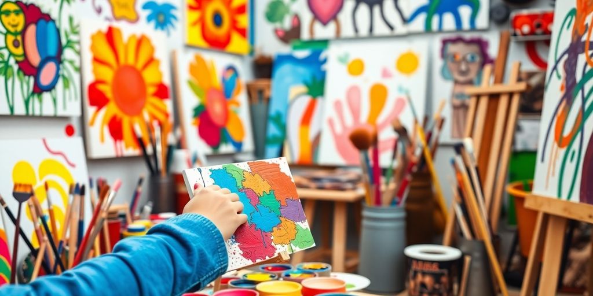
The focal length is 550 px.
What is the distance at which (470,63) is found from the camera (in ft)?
8.32

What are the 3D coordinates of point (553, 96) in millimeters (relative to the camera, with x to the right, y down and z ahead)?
(703, -140, 1502)

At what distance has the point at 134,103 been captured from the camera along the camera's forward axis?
6.96 ft

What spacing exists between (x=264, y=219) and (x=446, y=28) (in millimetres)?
1933

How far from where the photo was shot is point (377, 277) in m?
2.03

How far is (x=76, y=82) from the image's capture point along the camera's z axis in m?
1.86

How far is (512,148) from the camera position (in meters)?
2.42

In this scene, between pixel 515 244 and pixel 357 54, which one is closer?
pixel 515 244

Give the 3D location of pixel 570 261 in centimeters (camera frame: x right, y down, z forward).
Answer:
(108, 45, 216)

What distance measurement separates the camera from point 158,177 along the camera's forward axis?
205cm

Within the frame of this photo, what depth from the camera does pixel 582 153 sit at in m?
1.33

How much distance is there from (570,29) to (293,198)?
37.1 inches

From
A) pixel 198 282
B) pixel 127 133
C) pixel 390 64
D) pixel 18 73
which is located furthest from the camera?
pixel 390 64

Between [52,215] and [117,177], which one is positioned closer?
[52,215]

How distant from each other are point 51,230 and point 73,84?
1.81ft

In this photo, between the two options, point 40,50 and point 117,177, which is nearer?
point 40,50

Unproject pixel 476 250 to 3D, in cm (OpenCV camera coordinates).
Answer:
(60, 35, 185)

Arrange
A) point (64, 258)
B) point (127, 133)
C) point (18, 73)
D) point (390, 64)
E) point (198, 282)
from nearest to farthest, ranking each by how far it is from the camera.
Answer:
point (198, 282) → point (64, 258) → point (18, 73) → point (127, 133) → point (390, 64)

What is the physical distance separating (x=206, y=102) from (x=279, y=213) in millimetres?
1653

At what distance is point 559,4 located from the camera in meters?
1.53

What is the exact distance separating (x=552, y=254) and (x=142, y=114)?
1514 millimetres

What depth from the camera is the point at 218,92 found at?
2.65 metres
